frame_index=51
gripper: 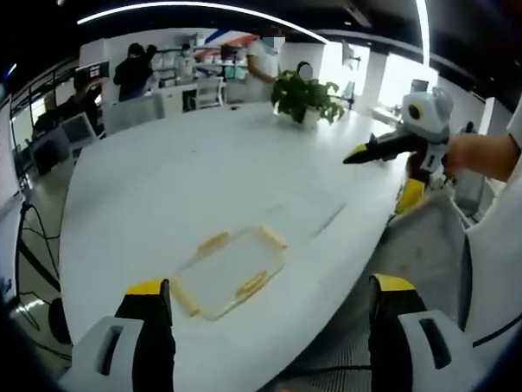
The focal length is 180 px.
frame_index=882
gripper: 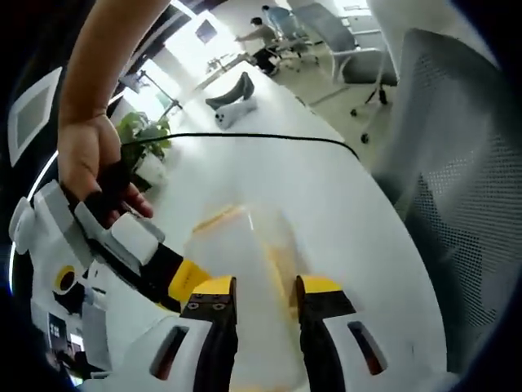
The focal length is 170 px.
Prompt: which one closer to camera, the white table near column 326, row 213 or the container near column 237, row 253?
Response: The white table

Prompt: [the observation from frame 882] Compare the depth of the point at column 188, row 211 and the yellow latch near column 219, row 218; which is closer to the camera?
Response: The yellow latch near column 219, row 218

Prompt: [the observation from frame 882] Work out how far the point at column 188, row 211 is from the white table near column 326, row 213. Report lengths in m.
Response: 0.285 meters

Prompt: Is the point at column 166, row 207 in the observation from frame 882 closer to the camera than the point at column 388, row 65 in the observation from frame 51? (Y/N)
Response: Y

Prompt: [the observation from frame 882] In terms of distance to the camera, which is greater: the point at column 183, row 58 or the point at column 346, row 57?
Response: The point at column 183, row 58

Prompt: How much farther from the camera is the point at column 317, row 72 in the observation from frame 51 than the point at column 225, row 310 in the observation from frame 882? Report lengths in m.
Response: 4.756 meters

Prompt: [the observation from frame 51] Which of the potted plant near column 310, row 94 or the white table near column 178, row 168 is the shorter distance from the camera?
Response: The white table

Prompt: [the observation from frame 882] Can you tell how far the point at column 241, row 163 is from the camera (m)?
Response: 0.329 meters

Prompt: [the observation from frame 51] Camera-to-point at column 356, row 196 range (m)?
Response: 0.460 meters

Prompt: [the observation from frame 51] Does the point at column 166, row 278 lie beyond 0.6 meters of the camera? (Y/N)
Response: N

